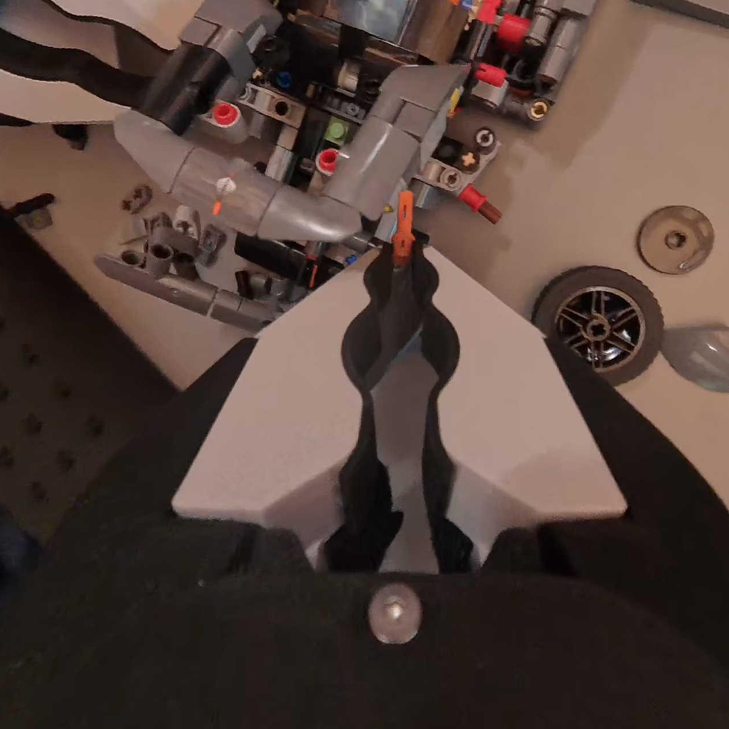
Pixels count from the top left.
Question: Measure the straight-line distance from the spot at [570, 80] to the black wheel at [598, 326]. Report lengths in mm.
Answer: 88 millimeters

Question: How far back from the lens is the black wheel at [598, 326], in mm?
Answer: 154 millimeters

Question: Give me the range from the camera to the spot at [666, 322]. Report lengths in mm.
Answer: 158 millimeters

Question: How far does the camera sit from the grey dish at [675, 239], in mm?
Answer: 149 millimeters

